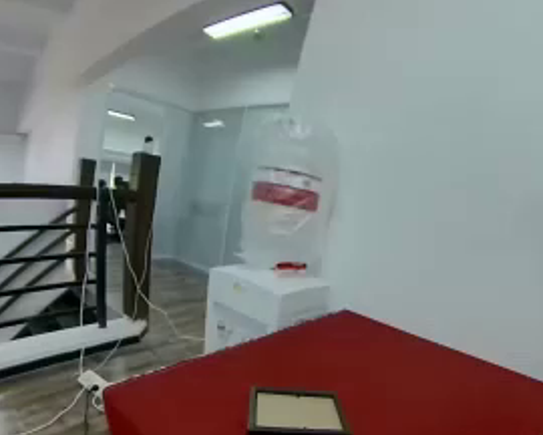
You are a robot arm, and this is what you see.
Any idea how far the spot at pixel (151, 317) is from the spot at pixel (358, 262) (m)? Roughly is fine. about 2.29 metres
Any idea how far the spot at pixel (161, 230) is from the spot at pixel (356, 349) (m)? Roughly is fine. about 4.98 metres
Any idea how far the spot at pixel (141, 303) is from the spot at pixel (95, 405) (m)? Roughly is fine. about 0.98 metres
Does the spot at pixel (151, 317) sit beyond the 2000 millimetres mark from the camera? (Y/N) Y
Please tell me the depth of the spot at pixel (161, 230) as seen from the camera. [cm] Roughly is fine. about 522 centimetres
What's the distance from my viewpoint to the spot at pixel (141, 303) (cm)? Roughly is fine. about 226 centimetres
